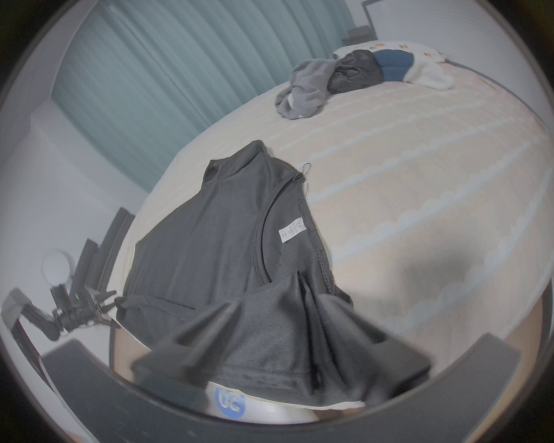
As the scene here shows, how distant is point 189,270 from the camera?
0.705 feet

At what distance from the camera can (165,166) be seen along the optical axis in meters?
1.670

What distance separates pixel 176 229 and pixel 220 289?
0.229 m

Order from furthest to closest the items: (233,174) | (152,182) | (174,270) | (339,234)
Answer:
(152,182), (233,174), (174,270), (339,234)

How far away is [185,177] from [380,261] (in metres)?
0.649

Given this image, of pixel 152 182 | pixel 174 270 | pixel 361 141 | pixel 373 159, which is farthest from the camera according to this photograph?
pixel 152 182

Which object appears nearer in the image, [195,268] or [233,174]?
[195,268]

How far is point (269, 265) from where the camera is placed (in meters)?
0.157

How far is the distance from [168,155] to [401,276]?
2.283 metres

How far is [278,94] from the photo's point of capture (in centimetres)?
40.3

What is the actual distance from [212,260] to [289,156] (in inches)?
8.33

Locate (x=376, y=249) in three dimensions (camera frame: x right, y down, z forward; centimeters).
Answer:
(9.0, 2.4, 11.8)

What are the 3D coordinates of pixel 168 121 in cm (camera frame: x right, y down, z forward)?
(-121.5, -112.5, 124.5)

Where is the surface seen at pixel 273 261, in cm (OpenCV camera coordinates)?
(-0.3, 4.3, 15.7)

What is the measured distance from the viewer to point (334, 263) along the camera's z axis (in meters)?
0.131

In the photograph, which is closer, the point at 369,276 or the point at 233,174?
the point at 369,276

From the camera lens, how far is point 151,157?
4.965 ft

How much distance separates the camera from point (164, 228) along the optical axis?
14.00 inches

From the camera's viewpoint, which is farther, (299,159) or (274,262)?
(299,159)

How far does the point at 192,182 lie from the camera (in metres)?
0.433

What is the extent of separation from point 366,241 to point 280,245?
3.48 inches

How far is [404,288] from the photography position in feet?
0.296

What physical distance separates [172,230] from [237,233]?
235mm
